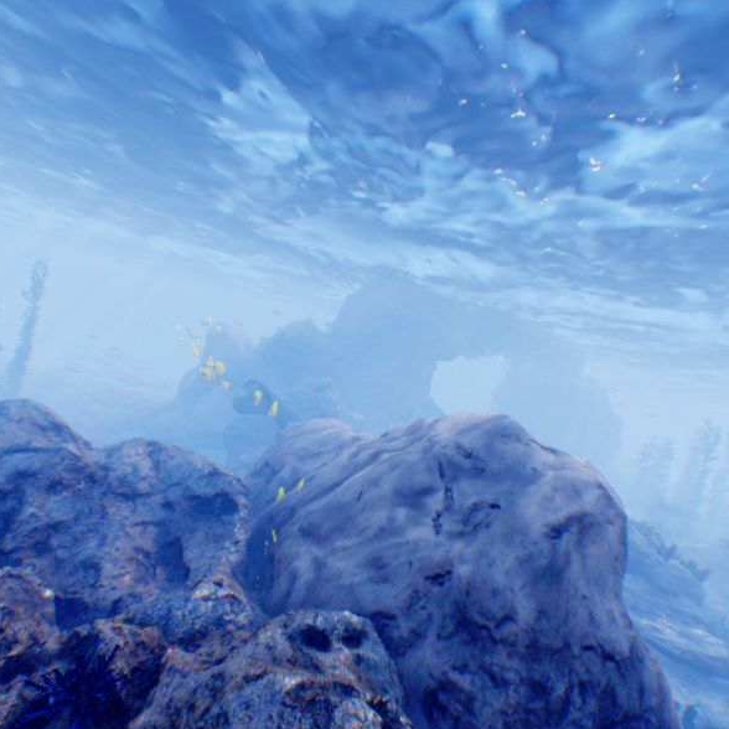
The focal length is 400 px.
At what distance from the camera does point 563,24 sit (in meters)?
7.34

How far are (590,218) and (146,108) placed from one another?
15.4m

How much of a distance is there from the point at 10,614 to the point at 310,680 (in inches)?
109

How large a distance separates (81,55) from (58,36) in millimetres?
612

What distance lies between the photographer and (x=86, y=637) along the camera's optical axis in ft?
10.1

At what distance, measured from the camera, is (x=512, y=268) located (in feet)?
66.3

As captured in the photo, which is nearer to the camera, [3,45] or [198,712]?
[198,712]

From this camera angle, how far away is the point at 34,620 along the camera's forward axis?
360cm

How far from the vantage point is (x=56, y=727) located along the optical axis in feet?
7.75

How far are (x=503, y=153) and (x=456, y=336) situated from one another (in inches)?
750

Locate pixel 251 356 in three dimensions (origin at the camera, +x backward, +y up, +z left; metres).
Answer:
(-28.57, 0.55, 8.28)

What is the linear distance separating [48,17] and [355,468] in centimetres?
1374

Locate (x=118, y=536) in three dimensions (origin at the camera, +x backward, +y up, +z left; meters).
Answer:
(-5.34, -2.39, 3.43)

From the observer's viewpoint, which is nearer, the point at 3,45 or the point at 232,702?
the point at 232,702

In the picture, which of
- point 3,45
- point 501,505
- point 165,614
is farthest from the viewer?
point 3,45

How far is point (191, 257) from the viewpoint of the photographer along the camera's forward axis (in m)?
38.6

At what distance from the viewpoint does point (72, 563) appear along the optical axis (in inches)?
190

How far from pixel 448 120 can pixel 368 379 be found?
1946 centimetres

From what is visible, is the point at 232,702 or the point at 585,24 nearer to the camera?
the point at 232,702

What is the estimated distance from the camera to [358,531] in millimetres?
4925

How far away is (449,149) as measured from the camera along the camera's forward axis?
11728mm

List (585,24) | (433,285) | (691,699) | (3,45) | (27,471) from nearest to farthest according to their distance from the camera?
(27,471) < (585,24) < (691,699) < (3,45) < (433,285)

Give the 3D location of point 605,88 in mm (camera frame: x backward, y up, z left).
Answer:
(-8470, 5638, -4922)
